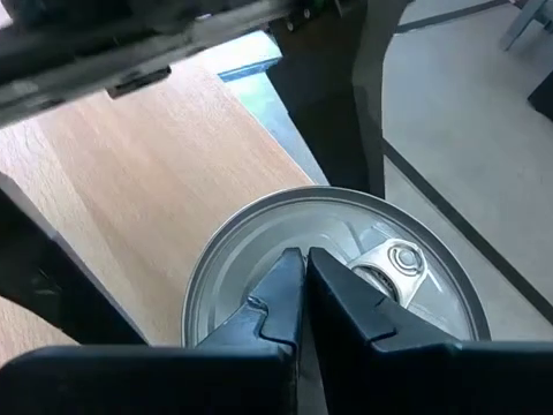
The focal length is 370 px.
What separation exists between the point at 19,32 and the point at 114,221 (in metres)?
0.108

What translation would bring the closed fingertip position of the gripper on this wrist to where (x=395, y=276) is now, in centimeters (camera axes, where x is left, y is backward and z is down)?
(-2.5, 0.0, 0.1)

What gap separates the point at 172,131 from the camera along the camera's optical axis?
0.666 feet

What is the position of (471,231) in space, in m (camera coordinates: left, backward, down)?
(-0.783, -1.493, 0.095)

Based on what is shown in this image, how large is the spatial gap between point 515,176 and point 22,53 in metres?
1.995

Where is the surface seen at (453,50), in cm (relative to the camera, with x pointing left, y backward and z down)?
(-104.4, -219.3, -92.8)

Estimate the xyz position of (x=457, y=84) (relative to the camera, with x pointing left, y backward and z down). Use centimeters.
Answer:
(-98.0, -201.0, -66.3)

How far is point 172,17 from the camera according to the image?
0.086 meters

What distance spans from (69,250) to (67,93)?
3.5 cm

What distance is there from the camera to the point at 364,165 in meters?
0.128

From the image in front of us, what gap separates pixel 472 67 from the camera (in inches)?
83.61

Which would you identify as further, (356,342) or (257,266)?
(257,266)

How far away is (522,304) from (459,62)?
4.660 feet

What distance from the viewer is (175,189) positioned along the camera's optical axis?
0.183 metres

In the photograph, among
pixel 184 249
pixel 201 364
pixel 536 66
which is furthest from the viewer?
pixel 536 66

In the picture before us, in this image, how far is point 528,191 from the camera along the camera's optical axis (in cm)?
166.6

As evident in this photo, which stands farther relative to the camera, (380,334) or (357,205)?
(357,205)

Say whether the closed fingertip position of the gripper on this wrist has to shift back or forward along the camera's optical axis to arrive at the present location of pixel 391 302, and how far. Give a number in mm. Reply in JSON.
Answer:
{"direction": "back", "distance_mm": 37}

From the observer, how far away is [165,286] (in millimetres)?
157

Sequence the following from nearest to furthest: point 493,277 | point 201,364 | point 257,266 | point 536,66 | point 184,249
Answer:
1. point 201,364
2. point 257,266
3. point 184,249
4. point 493,277
5. point 536,66

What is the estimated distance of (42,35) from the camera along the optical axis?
72 millimetres

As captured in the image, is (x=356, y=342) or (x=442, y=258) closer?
(x=356, y=342)

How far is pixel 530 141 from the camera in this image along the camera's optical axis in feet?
6.078

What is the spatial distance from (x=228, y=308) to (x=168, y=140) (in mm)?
123

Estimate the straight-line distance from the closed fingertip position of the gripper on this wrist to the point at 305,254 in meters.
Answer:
0.007

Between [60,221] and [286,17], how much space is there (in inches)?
5.04

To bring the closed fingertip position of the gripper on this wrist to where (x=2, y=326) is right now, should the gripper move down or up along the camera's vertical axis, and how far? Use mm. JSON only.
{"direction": "down", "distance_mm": 26}
